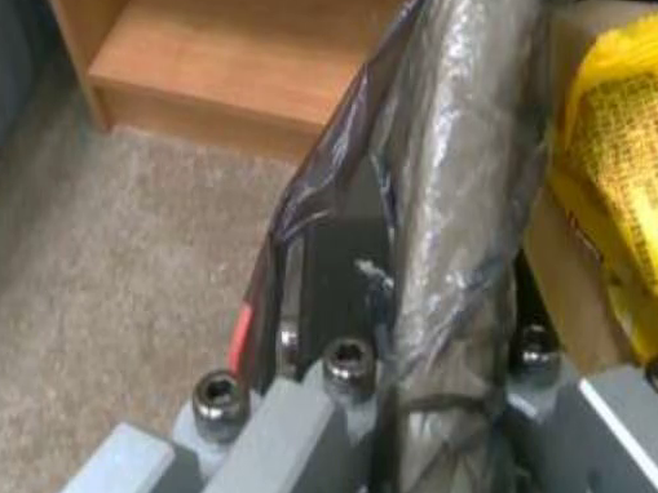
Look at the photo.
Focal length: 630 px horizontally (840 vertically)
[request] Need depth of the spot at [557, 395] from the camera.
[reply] 4.0 inches
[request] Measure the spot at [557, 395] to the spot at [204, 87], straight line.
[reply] 21.7 inches
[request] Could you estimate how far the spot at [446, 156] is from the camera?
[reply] 4.3 inches
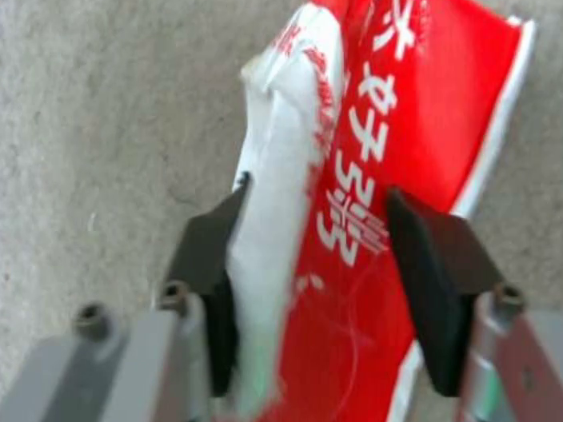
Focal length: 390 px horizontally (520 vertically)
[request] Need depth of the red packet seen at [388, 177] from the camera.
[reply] 5.2 inches
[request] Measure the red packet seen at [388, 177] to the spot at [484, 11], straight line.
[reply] 2.1 inches
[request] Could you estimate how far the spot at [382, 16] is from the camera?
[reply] 5.1 inches
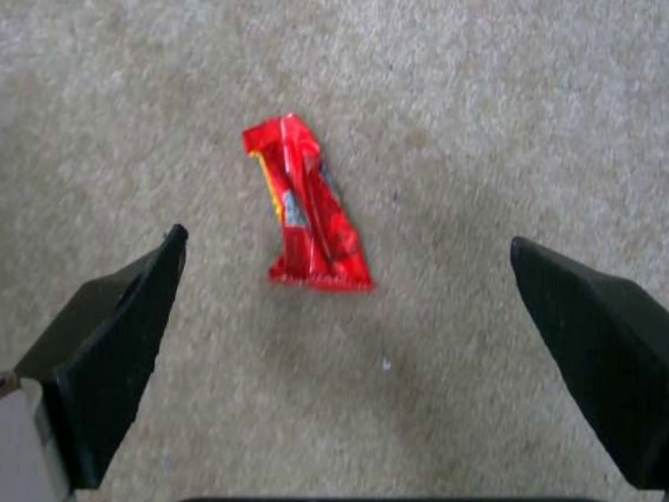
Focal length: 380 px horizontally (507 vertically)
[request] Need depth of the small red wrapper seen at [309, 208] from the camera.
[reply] 7.2 inches
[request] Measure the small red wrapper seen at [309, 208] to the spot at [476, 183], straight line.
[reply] 3.6 inches
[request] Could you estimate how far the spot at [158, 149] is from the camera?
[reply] 7.6 inches
